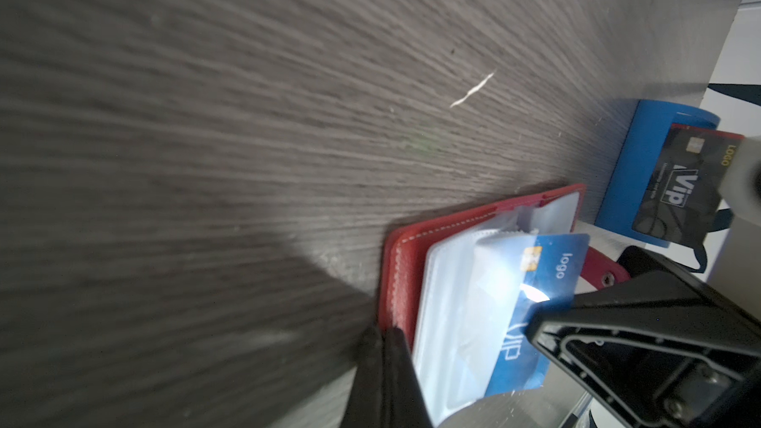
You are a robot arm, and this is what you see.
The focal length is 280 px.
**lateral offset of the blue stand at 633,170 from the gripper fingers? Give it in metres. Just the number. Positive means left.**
-0.207

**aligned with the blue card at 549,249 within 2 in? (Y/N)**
N.

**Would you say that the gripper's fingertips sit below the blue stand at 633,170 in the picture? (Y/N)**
Y.

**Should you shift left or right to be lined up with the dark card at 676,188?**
right

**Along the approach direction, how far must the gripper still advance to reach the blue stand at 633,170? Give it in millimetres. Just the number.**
146

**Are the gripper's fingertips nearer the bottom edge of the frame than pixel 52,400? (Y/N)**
N.

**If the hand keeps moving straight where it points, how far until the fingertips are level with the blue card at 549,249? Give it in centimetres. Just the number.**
2.9

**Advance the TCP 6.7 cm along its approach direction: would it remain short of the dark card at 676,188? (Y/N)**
Y.

